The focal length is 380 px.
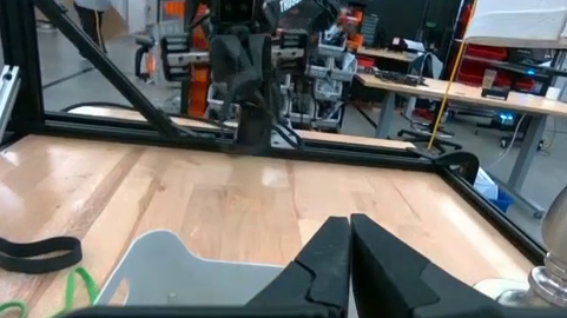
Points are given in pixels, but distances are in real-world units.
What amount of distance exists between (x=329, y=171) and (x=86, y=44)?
0.424m

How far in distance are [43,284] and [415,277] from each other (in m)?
0.365

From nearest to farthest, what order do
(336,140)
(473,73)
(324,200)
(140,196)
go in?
(140,196)
(324,200)
(336,140)
(473,73)

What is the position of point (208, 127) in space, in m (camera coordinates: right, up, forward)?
(-0.142, 0.059, 0.740)

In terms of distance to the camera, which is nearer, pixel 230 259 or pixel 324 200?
pixel 230 259

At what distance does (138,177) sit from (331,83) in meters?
1.744

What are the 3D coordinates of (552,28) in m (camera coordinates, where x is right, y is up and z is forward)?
(0.130, 0.063, 0.175)

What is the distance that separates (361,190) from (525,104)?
93.59 inches

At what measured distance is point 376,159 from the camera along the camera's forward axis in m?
0.698

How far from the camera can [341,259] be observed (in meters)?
0.074

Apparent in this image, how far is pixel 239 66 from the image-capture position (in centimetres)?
44.1

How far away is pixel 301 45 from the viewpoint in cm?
50.4

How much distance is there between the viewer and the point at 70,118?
671 millimetres

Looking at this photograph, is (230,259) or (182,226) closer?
(230,259)

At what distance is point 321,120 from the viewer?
225.8cm

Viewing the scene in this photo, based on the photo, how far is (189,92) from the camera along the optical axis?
2.401m

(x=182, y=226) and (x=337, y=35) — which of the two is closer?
(x=182, y=226)

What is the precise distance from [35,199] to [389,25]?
12.111 feet

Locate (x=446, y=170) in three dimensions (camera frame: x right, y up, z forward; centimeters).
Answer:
(30.6, -2.1, 69.4)

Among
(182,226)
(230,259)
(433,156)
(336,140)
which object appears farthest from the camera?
(336,140)

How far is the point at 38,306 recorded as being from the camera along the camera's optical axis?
314 mm

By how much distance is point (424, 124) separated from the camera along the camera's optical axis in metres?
3.621

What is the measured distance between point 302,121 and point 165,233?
199.5 cm
